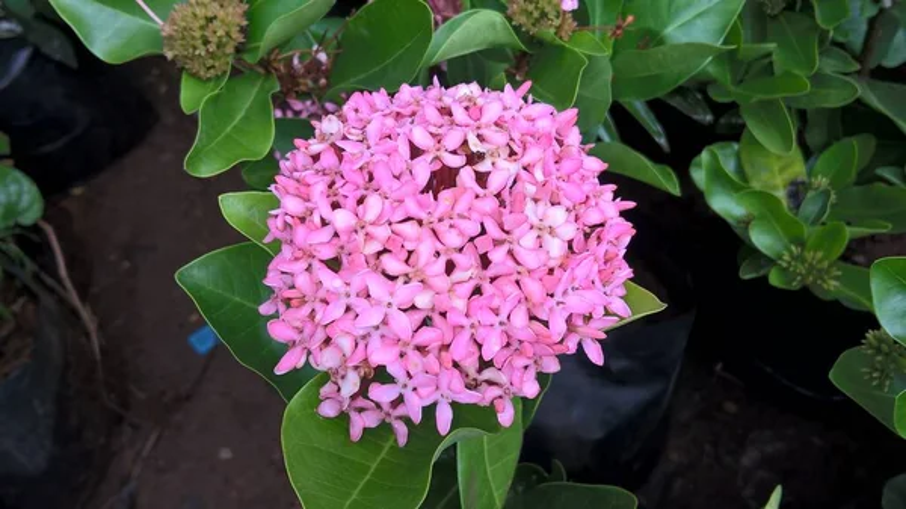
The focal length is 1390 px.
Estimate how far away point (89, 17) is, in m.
0.484
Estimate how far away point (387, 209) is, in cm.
41.5
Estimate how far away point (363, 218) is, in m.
0.415
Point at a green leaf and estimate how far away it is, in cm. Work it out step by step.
Position in the image: (239, 310)
Edges: (209, 252), (290, 397)
Size in pixels = √((290 − 209)² + (397 − 252)²) = 166 px
Actual size ≈ 5.8 cm
Depth = focal length × actual size ÷ size in pixels = 1390 × 5.8 ÷ 166 = 48.6 cm
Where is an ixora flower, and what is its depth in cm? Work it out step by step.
Position in the image: (443, 254)
Edges: (268, 326), (609, 185)
Size in pixels = √((609 − 268)² + (326 − 185)²) = 369 px
Actual size ≈ 11.2 cm
Depth = focal length × actual size ÷ size in pixels = 1390 × 11.2 ÷ 369 = 42.2 cm
